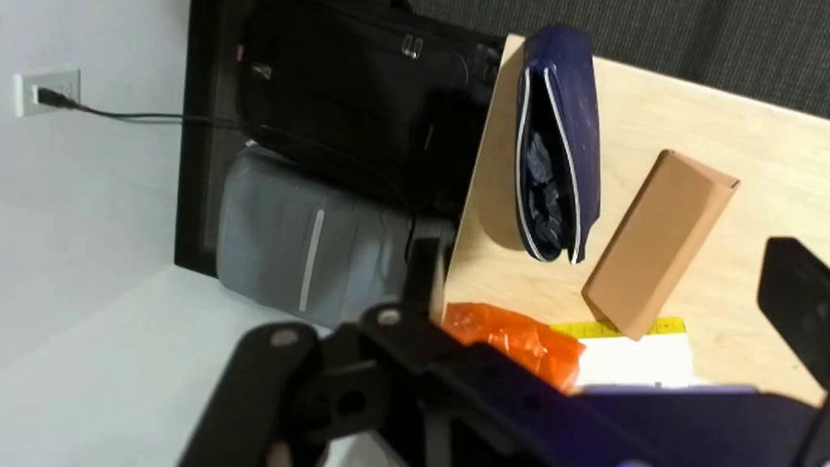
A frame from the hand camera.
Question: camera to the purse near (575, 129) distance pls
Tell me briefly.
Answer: The purse near (575, 129) is at a depth of 43.5 centimetres.

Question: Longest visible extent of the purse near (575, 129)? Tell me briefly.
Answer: The maximum extent of the purse near (575, 129) is roughly 19.0 centimetres.

